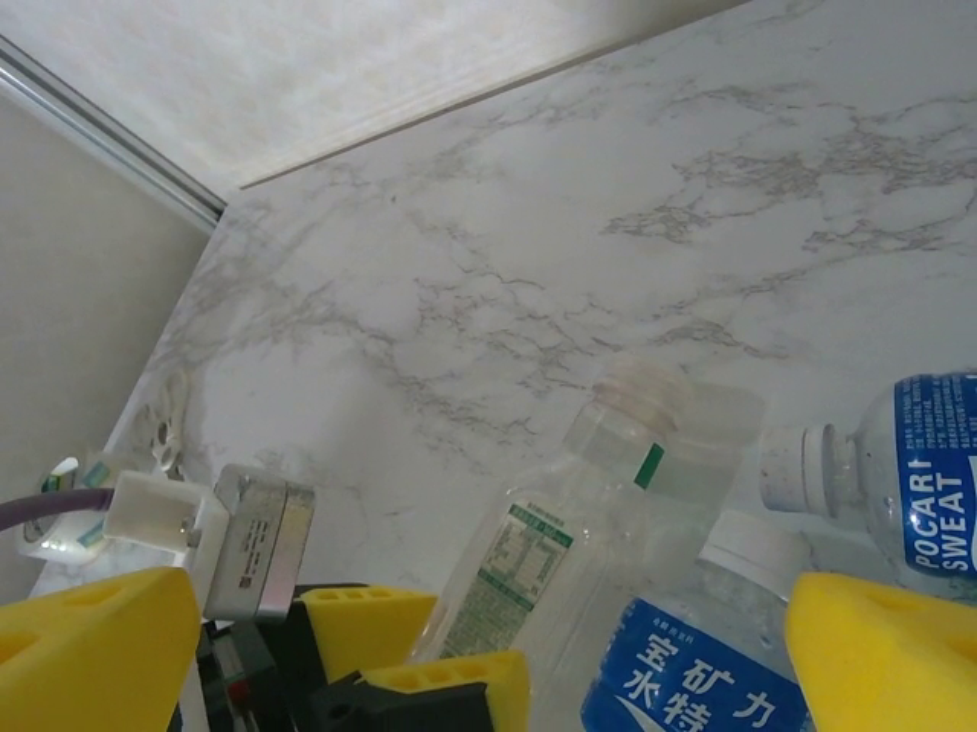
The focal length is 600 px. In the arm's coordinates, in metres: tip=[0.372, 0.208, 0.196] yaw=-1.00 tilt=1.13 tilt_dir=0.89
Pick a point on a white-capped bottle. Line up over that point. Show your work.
White-capped bottle: pixel (696, 662)
Where the gripper would land: (713, 686)
Error right in the picture ≈ -0.003 m
Error up in the picture ≈ 0.006 m
Picture right, in the arm's axes = (cos(yaw), sin(yaw)) = (cos(-1.00), sin(-1.00)) = (0.540, -0.841)
Picture up, in the arm's axes = (-sin(yaw), cos(yaw)) = (0.841, 0.540)
Move = error right × picture right + error up × picture up = -0.003 × (0.540, -0.841) + 0.006 × (0.841, 0.540) = (0.003, 0.006) m
Target = tip + move = (0.372, 0.208) + (0.003, 0.006) = (0.375, 0.214) m
Distance to move = √(0.003² + 0.006²) = 0.007 m
Lined up to begin with (within 0.02 m)? 0.007 < 0.02, so yes
